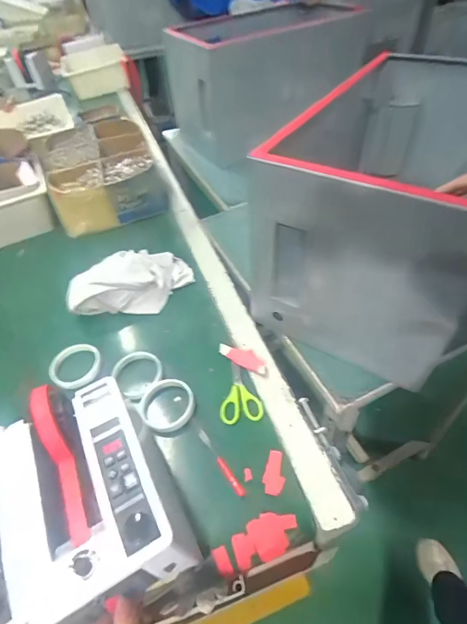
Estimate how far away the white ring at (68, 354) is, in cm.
63.5
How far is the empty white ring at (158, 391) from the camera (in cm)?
57.0
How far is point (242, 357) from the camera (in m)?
0.617
